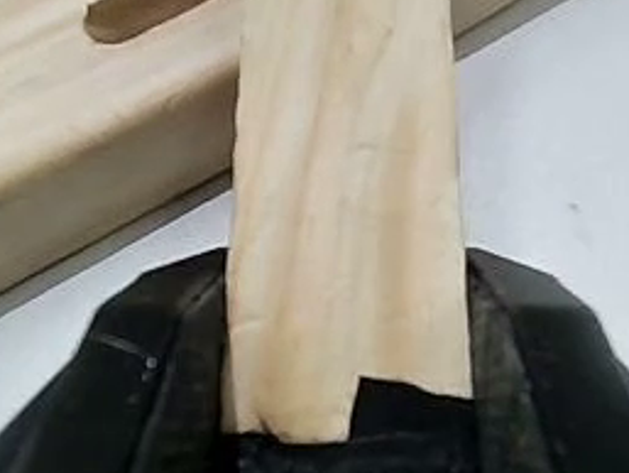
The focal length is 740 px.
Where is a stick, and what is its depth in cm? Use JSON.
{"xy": [348, 251], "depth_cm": 8.5}
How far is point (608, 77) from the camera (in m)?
0.111
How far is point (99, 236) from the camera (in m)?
0.106
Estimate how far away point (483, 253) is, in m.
0.091
